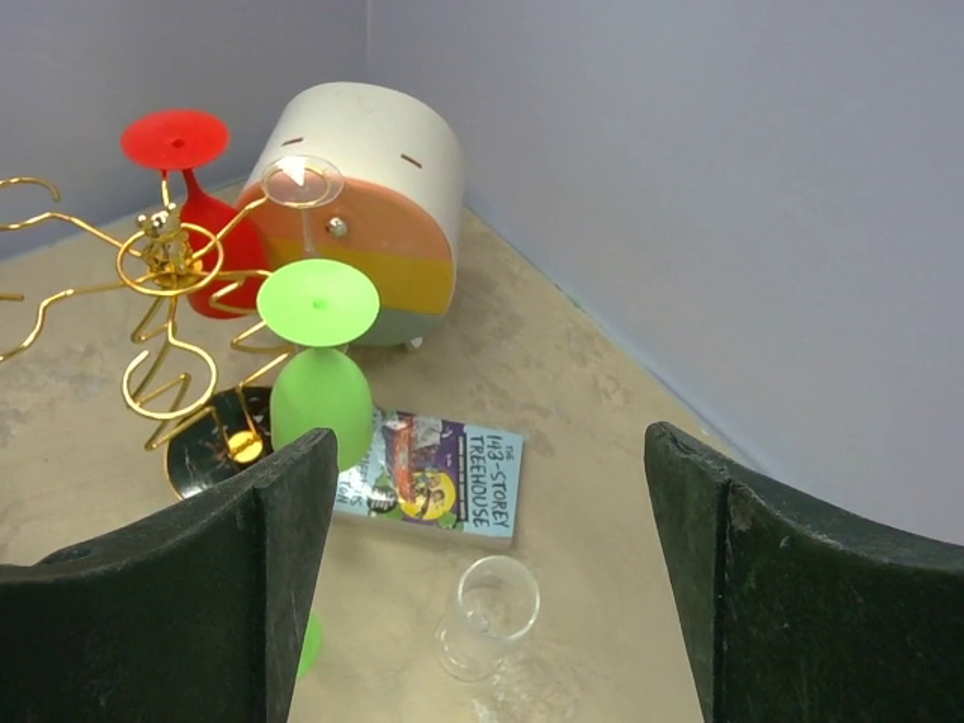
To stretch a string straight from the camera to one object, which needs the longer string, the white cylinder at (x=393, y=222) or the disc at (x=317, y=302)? the white cylinder
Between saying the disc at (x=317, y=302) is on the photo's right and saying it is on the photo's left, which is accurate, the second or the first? the second
